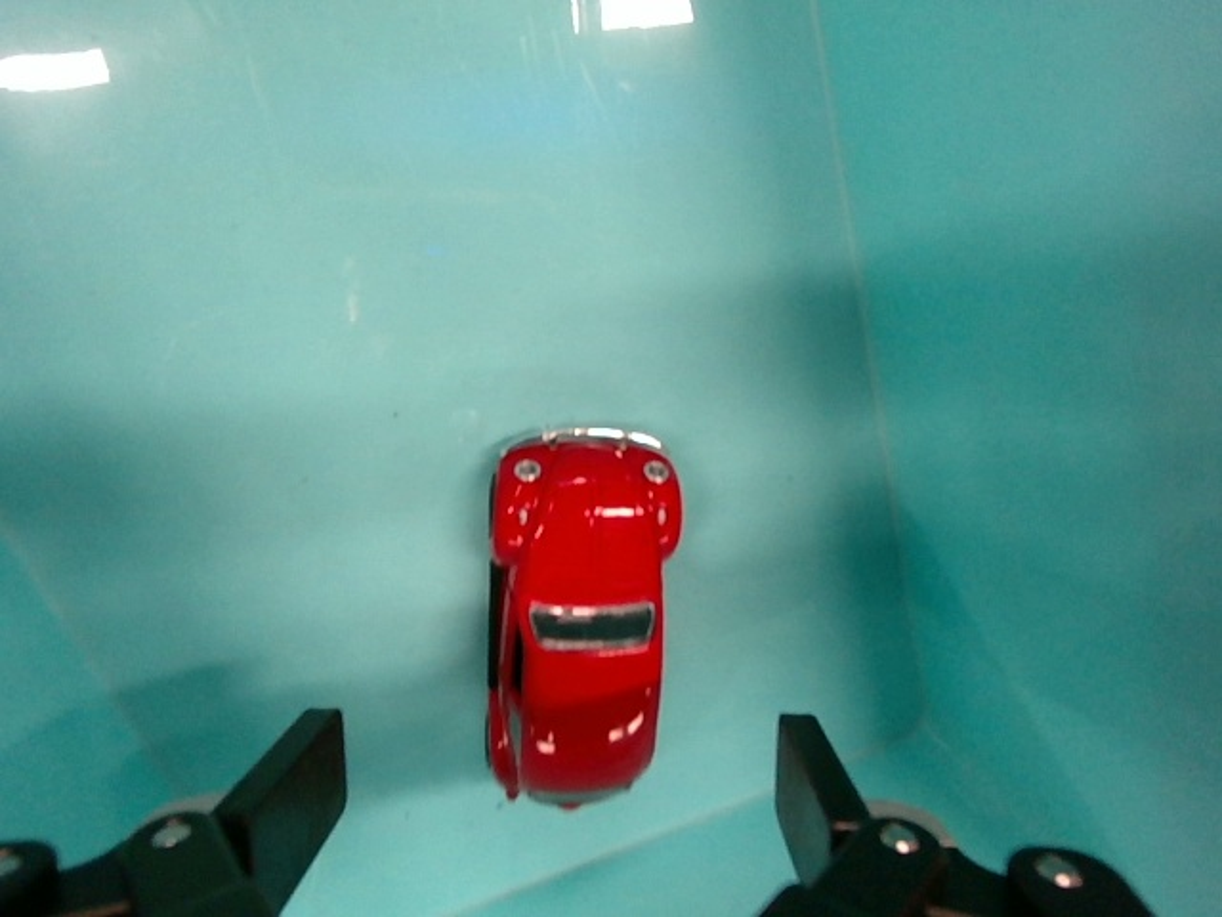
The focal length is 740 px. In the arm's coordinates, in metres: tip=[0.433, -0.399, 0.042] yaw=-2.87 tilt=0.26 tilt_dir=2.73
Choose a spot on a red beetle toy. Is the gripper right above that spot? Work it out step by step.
Red beetle toy: at (581, 631)
Where the gripper would land: (559, 701)
Gap right in the image ≈ 0.006 m
Gap up in the image ≈ 0.017 m
Image right, in the arm's axes = (cos(yaw), sin(yaw)) = (cos(-2.87), sin(-2.87)) = (-0.963, -0.268)
Image up, in the arm's axes = (-sin(yaw), cos(yaw)) = (0.268, -0.963)
Move = gap right · image right + gap up · image up = 0.006 · (-0.963, -0.268) + 0.017 · (0.268, -0.963) = (-0.001, -0.018) m
Goal = tip + move = (0.433, -0.399) + (-0.001, -0.018) = (0.432, -0.417) m
Length of the move = √((-0.001)² + (-0.018)²) = 0.018 m
Lined up (within 0.02 m)? 0.018 < 0.02, so yes
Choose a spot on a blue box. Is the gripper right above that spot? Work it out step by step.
Blue box: at (285, 289)
Where the gripper would land: (559, 701)
Gap right in the image ≈ -0.056 m
Gap up in the image ≈ 0.094 m
Image right, in the arm's axes = (cos(yaw), sin(yaw)) = (cos(-2.87), sin(-2.87)) = (-0.963, -0.268)
Image up, in the arm's axes = (-sin(yaw), cos(yaw)) = (0.268, -0.963)
Move = gap right · image right + gap up · image up = -0.056 · (-0.963, -0.268) + 0.094 · (0.268, -0.963) = (0.079, -0.076) m
Goal = tip + move = (0.433, -0.399) + (0.079, -0.076) = (0.512, -0.475) m
Length of the move = √(0.079² + (-0.076)²) = 0.110 m
Lined up (within 0.02 m)? 0.110 ≥ 0.02, so no
